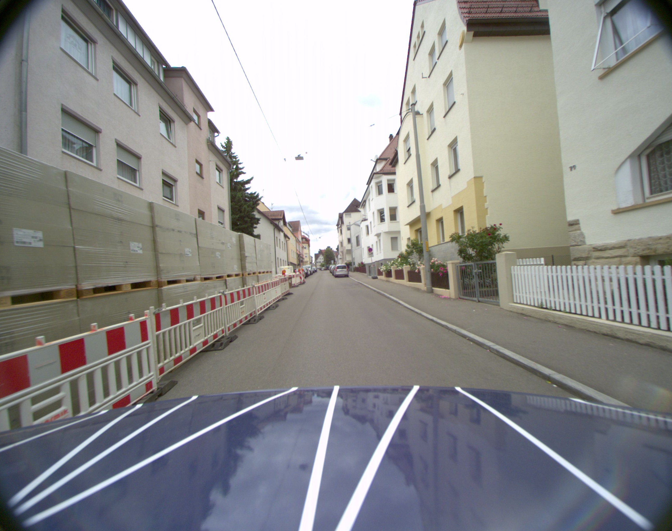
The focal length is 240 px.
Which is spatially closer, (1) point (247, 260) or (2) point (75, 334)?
(2) point (75, 334)

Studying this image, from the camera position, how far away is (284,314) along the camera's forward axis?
8472 millimetres

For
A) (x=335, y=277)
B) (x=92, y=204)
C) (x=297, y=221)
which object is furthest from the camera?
(x=297, y=221)

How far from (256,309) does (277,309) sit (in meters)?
2.07

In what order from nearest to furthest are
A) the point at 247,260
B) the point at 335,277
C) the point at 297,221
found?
the point at 247,260 → the point at 335,277 → the point at 297,221

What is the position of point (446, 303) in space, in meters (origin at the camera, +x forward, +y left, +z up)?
(8.59, -3.99, -1.28)

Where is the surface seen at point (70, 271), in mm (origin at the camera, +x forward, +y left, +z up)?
(2469, 2794, -40)

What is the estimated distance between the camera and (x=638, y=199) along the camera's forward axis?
4.98 meters

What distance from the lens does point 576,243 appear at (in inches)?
240

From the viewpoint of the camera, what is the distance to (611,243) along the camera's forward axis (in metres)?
5.35

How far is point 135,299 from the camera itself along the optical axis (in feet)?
12.0

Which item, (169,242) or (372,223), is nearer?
(169,242)

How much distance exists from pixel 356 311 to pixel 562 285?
17.6ft

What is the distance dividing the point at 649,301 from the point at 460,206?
8.71 meters

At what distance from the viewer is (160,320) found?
12.1ft

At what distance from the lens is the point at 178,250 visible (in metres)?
4.32

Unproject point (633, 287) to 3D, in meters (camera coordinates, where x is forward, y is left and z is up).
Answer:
(3.57, -4.48, -0.29)

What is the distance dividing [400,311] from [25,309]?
7.93 m

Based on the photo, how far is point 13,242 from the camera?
2.02m

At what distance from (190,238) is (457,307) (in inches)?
299

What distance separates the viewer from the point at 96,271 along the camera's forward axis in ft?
9.00

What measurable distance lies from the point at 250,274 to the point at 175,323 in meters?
4.15
